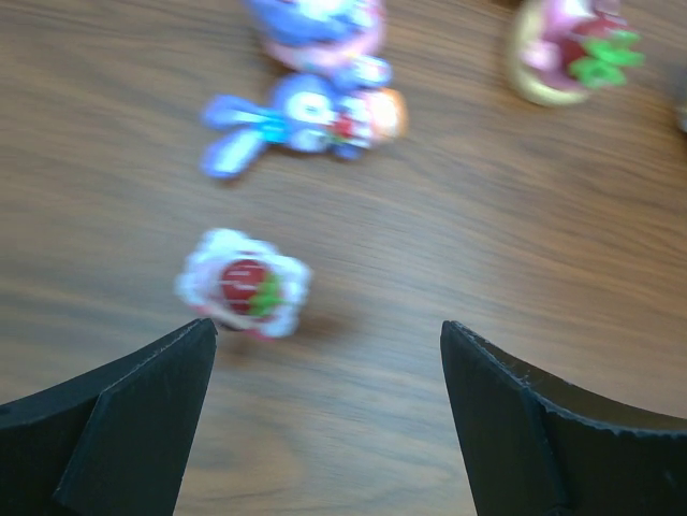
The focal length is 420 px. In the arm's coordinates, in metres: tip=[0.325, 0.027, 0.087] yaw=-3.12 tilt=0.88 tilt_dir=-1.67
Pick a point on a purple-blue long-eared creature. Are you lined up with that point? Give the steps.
Purple-blue long-eared creature: pixel (313, 115)
Where the gripper would land if lowered vertically: (312, 312)
Gap right in the picture ~ -0.002 m
Gap up in the picture ~ 0.093 m
Picture right, in the arm's axes = (cos(yaw), sin(yaw)) = (cos(-3.12), sin(-3.12)) = (-1.000, -0.022)
Picture up, in the arm's axes = (-sin(yaw), cos(yaw)) = (0.022, -1.000)
Move = gap right * picture right + gap up * picture up = -0.002 * (-1.000, -0.022) + 0.093 * (0.022, -1.000) = (0.004, -0.093) m
New position = tip + move = (0.325, 0.027) + (0.004, -0.093) = (0.329, -0.066) m
Distance to move = sqrt(0.004**2 + (-0.093)**2) = 0.093 m
Lined up (within 0.02 m)? 0.093 >= 0.02, so no
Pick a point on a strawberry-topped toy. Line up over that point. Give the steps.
Strawberry-topped toy: pixel (571, 47)
Where the gripper would land if lowered vertically: (312, 312)
Gap right in the picture ~ 0.122 m
Gap up in the picture ~ 0.129 m
Picture right, in the arm's axes = (cos(yaw), sin(yaw)) = (cos(-3.12), sin(-3.12)) = (-1.000, -0.022)
Picture up, in the arm's axes = (-sin(yaw), cos(yaw)) = (0.022, -1.000)
Move = gap right * picture right + gap up * picture up = 0.122 * (-1.000, -0.022) + 0.129 * (0.022, -1.000) = (-0.119, -0.132) m
New position = tip + move = (0.325, 0.027) + (-0.119, -0.132) = (0.206, -0.105) m
Distance to move = sqrt((-0.119)**2 + (-0.132)**2) = 0.178 m
Lined up before the move (within 0.02 m)? 0.178 >= 0.02, so no
